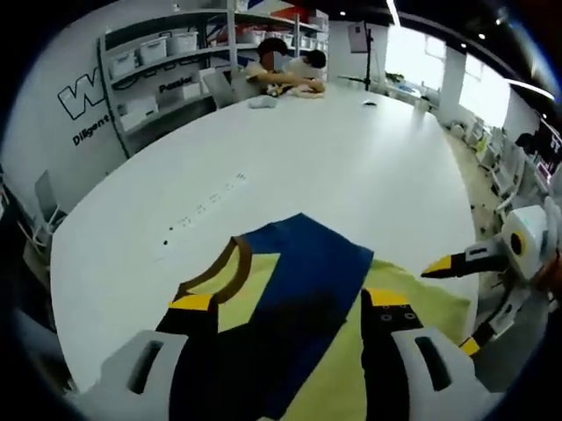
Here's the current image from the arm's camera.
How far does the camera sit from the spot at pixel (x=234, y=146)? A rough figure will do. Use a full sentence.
The camera's distance to the spot at pixel (x=234, y=146) comes out to 22 in.
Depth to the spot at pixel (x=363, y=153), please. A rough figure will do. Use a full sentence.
The image puts the spot at pixel (x=363, y=153) at a depth of 22 in.
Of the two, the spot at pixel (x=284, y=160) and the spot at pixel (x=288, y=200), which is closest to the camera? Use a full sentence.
In the depth comparison of the spot at pixel (x=284, y=160) and the spot at pixel (x=288, y=200), the closer one is the spot at pixel (x=288, y=200).
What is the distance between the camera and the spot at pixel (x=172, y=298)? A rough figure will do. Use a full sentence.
In this image, the depth of the spot at pixel (x=172, y=298) is roughly 10 in.
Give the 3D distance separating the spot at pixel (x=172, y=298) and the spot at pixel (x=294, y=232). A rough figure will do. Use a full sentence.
The estimated distance from the spot at pixel (x=294, y=232) to the spot at pixel (x=172, y=298) is 10 in.
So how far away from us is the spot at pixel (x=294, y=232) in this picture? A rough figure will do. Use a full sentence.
In camera coordinates, the spot at pixel (x=294, y=232) has a depth of 14 in.
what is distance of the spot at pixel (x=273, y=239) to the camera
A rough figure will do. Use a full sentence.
The spot at pixel (x=273, y=239) sits 13 in from the camera.
